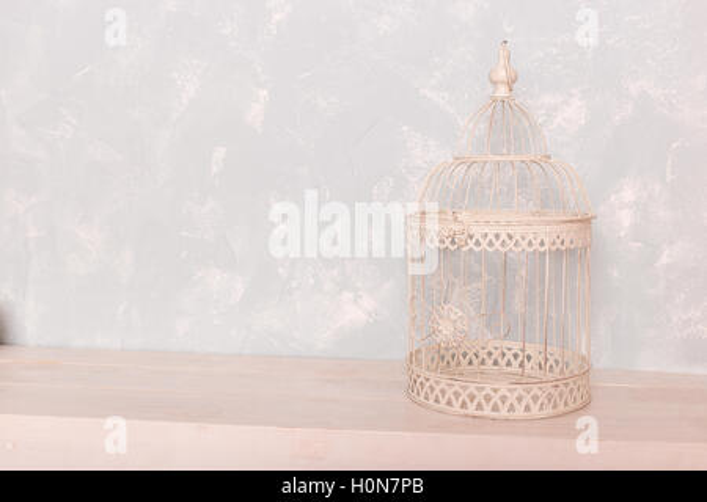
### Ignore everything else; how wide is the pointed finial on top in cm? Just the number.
2.8

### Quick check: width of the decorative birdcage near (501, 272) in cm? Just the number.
18.7

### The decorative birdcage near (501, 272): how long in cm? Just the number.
39.7

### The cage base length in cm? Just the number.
16.9

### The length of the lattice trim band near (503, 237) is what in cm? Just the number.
16.8

